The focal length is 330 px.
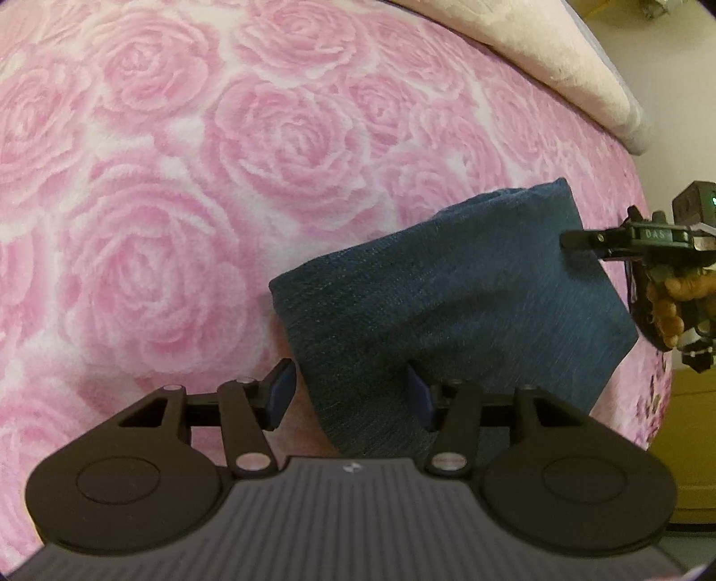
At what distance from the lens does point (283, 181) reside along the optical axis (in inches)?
7.14

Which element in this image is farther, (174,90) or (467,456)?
(174,90)

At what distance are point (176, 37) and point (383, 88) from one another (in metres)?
0.172

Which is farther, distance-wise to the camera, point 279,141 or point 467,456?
point 279,141

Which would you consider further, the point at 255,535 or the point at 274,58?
the point at 274,58

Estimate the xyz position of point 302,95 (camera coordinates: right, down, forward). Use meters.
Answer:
(-0.038, -0.137, 0.200)

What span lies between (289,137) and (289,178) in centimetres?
3.0

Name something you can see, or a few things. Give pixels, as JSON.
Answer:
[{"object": "pale roll", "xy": [560, 58]}, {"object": "folded blue denim garment", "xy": [448, 295]}, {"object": "pink rose-patterned blanket", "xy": [202, 179]}]

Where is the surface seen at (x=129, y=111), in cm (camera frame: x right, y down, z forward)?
(-13.6, -10.9, 14.2)

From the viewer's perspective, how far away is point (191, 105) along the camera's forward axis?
0.162 metres

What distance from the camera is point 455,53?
0.310 meters

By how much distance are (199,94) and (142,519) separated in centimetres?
21.7

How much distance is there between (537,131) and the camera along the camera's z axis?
0.359 meters

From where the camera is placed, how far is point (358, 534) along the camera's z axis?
0.148 feet

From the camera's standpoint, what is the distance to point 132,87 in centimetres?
14.4

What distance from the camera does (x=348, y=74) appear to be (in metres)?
0.224

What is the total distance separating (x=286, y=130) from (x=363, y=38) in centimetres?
15.5

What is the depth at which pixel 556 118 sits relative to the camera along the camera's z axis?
0.410 m
